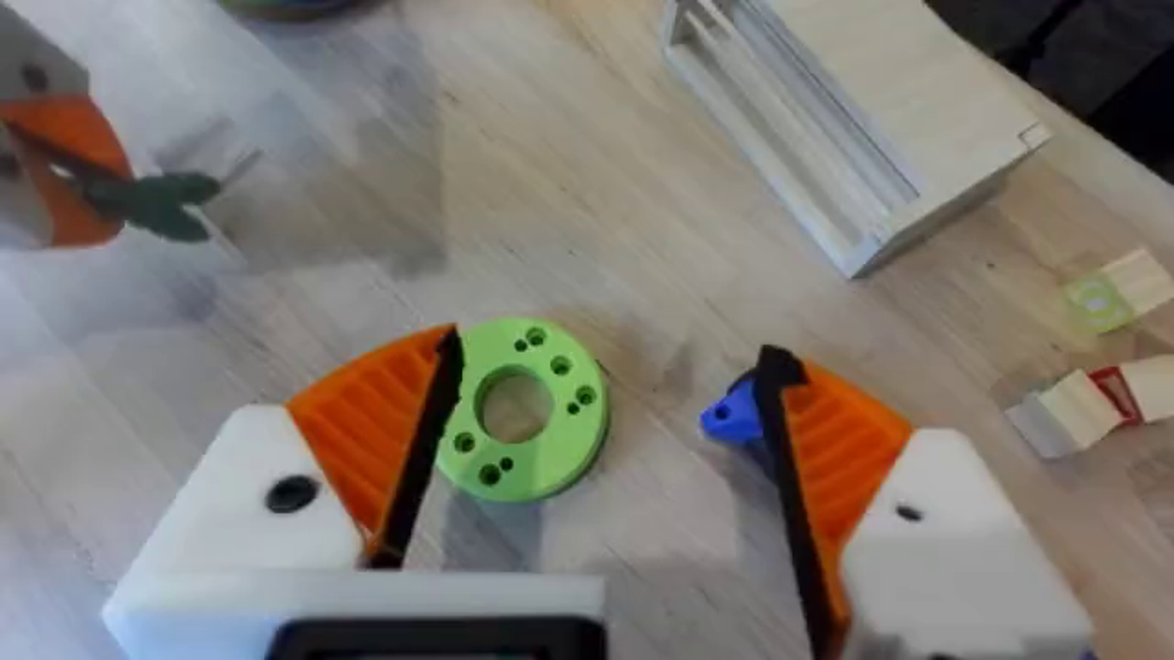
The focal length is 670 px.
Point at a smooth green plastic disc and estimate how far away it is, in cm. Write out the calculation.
Position in the image: (523, 407)
Edge pixels: (511, 501), (545, 321)
Span in the image = √((545 - 511)² + (501 - 321)²) = 183 px
Physical span ≈ 8.6 cm
Distance from the camera = focal length · physical span / span in the image = 670 · 8.6 / 183 = 31.5 cm
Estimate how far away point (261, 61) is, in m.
0.398
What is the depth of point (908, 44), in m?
0.355
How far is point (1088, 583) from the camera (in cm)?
31.7
